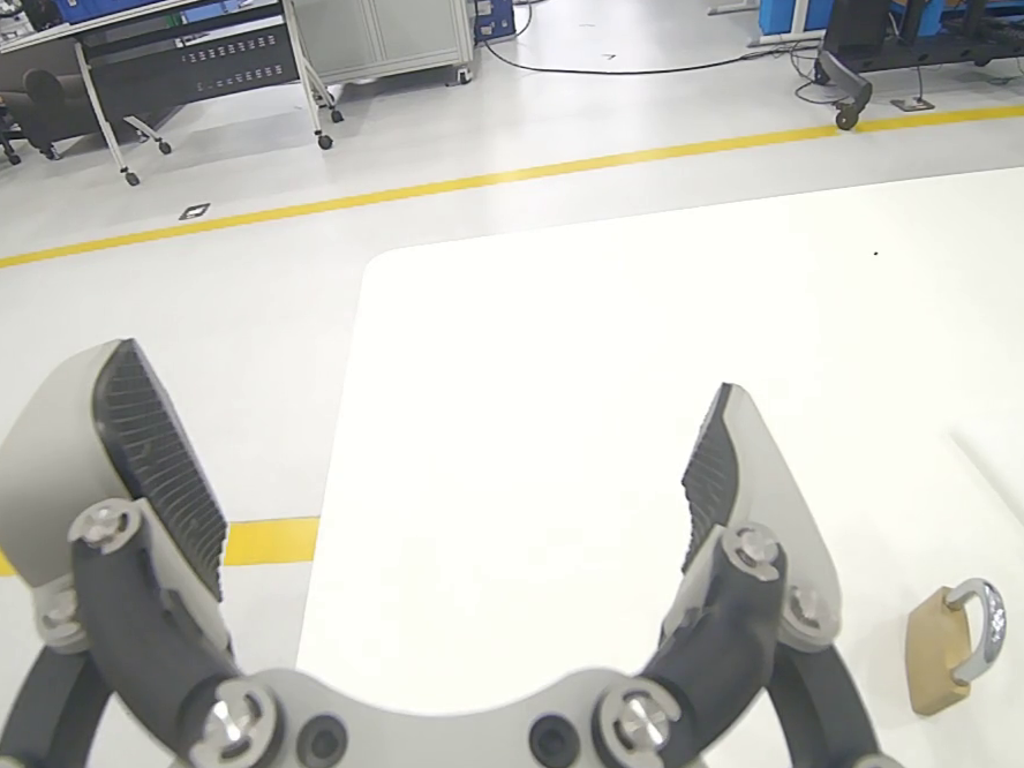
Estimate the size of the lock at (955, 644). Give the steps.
Actual size ~ 4.6 cm
Edge pixels: (955, 587), (955, 704)
Apparent size = 704 - 587 = 117 px
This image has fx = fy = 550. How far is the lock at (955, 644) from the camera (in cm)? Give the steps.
Distance from the camera = focal length * actual size / apparent size = 550 * 4.6 / 117 = 21.6 cm
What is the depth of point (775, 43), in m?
2.568
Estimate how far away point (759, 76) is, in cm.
229.7
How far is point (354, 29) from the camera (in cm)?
255.9
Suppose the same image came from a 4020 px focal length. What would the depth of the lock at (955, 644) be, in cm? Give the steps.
Distance from the camera = focal length * actual size / apparent size = 4020 * 4.6 / 117 = 158.1 cm
